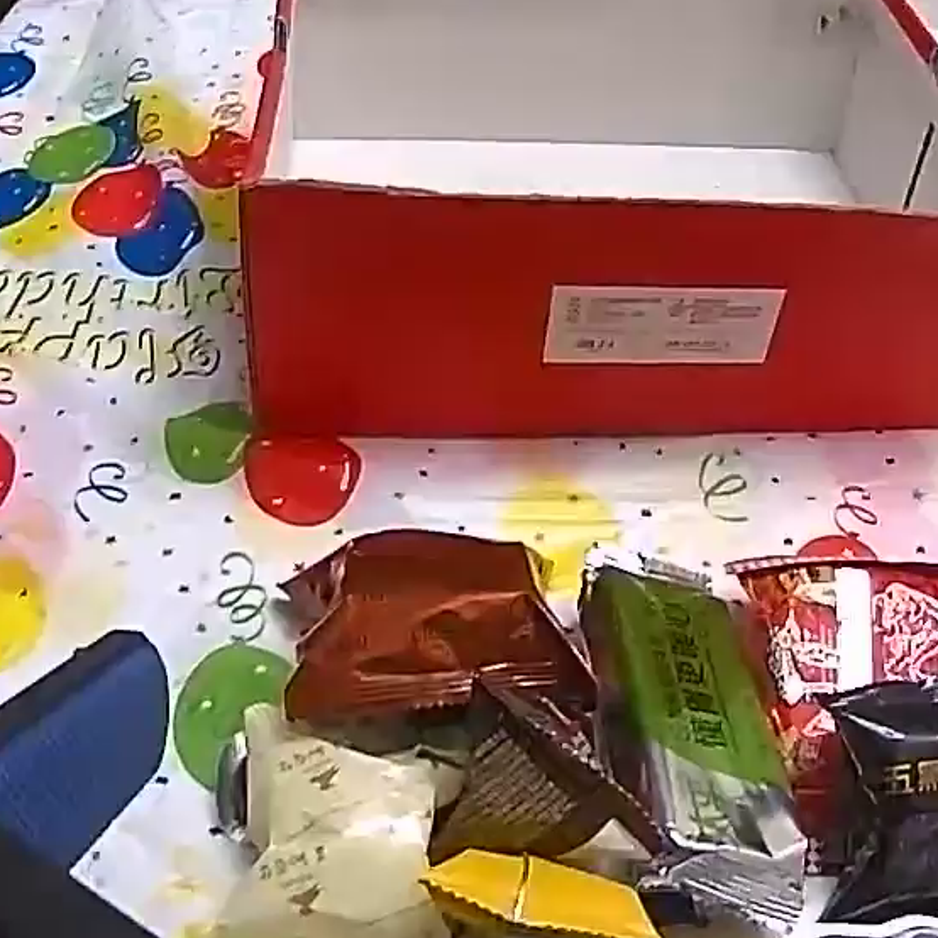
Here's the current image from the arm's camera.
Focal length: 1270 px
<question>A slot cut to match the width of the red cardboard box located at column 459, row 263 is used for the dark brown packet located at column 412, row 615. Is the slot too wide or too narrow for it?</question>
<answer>too wide</answer>
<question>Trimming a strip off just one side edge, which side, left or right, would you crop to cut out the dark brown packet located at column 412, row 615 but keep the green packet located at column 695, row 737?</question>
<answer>left</answer>
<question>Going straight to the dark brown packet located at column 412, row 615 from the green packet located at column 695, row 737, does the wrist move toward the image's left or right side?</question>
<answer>left</answer>
